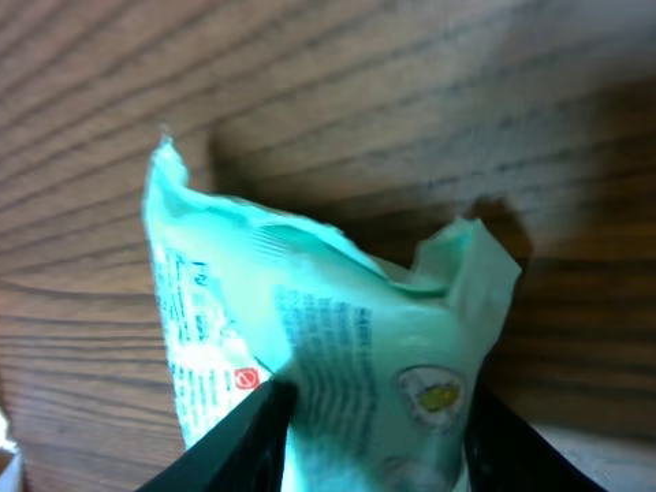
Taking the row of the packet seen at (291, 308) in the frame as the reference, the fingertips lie below it.
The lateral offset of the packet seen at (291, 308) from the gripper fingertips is 16 millimeters to the left.
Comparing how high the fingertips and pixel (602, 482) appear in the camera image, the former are higher.
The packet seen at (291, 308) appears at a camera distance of 83 millimeters.
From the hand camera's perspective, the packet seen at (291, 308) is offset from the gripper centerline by 26 millimeters up.
